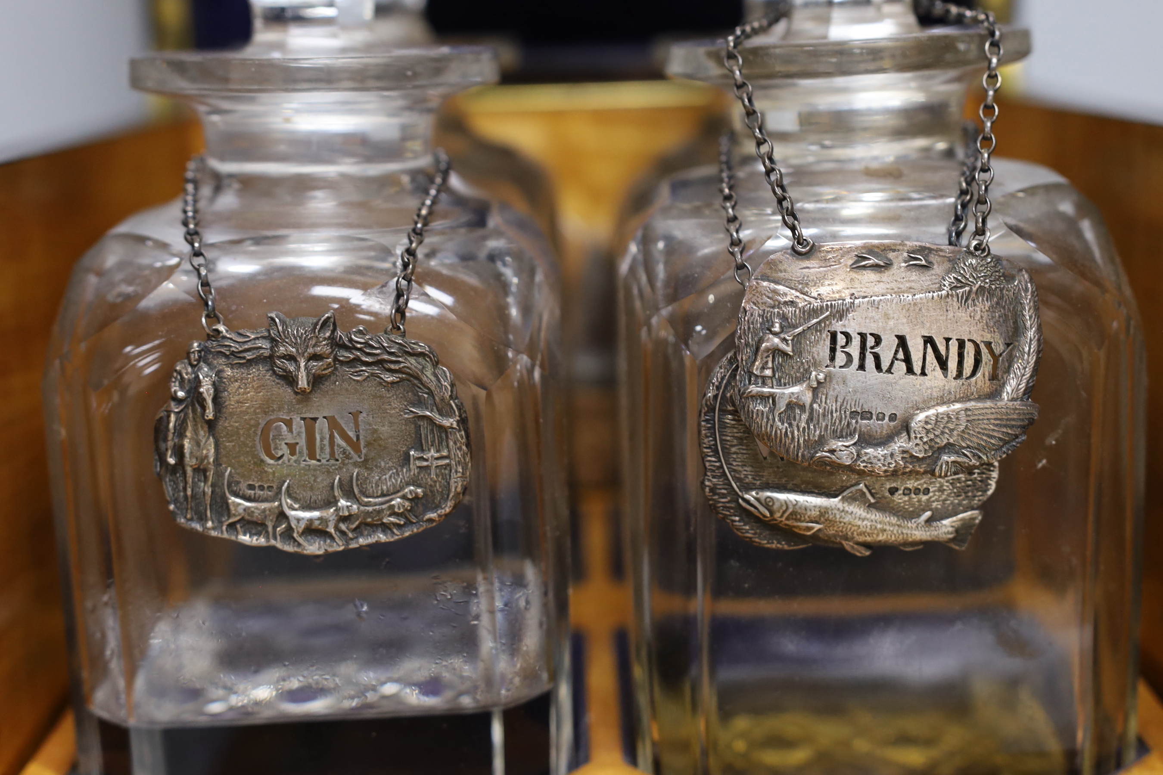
camera to the decanter neck at column 318, row 131 distance pls
Reply in plain English.
Answer:
Approximately 312 mm.
i need the depth for the embossed hunting scene at column 311, row 423
Reply in plain English.
Answer:
Estimated at 280 mm.
What's the camera depth reading for the spot at column 702, row 580? Reply in plain English.
Answer:
About 292 mm.
Let me know the depth of the spot at column 370, row 429. Reply in plain English.
Answer:
The depth is 280 mm.
the depth at the spot at column 526, row 578? Reply in plain English.
Answer:
Its depth is about 295 mm.
